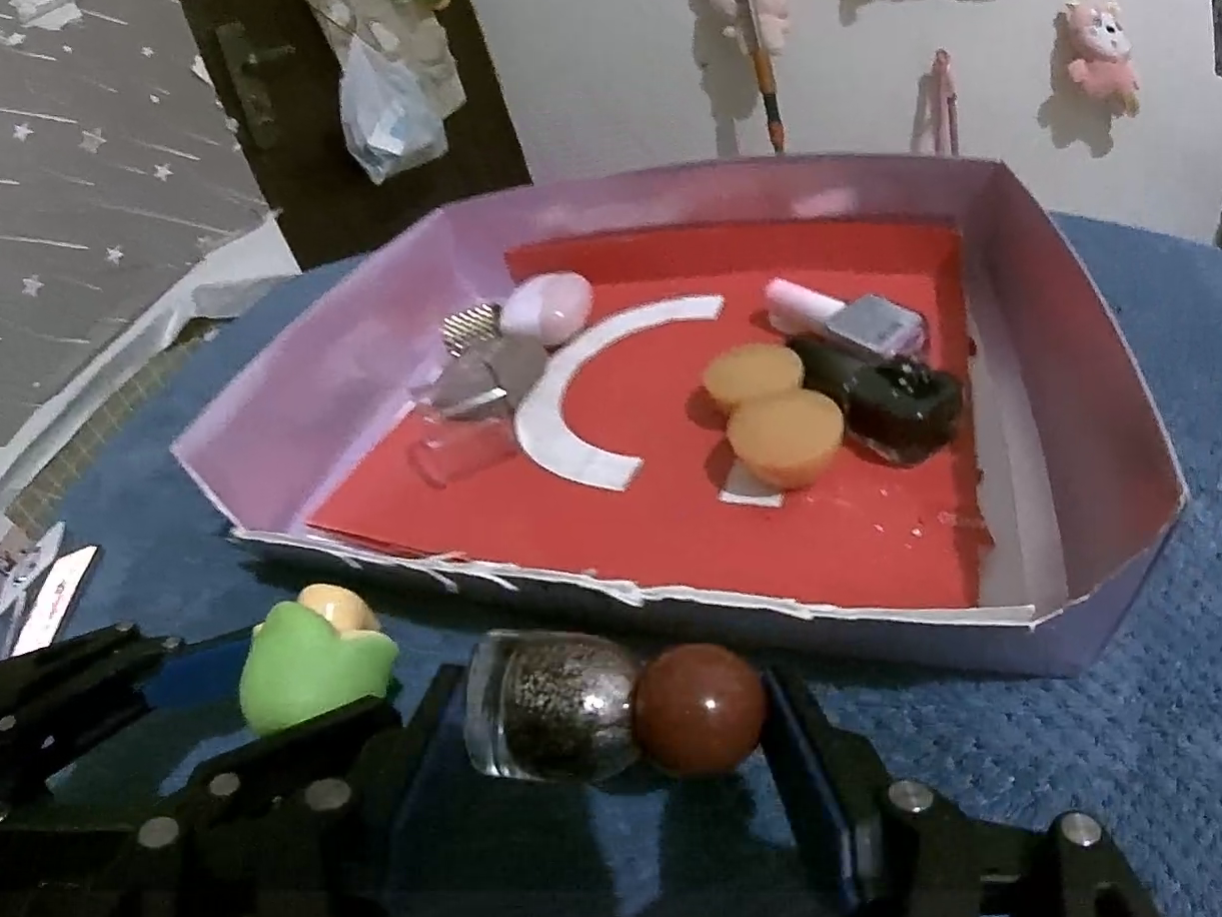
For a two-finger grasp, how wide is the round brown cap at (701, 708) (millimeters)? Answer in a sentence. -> Side to side, the width of the round brown cap at (701, 708) is about 25 millimeters.
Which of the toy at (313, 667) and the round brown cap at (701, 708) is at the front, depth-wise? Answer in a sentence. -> The nearer to the camera, of the toy at (313, 667) and the round brown cap at (701, 708), is the round brown cap.
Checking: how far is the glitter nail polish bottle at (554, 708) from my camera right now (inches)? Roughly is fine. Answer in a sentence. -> Relative to the camera, the glitter nail polish bottle at (554, 708) sits at a depth of 4 inches.
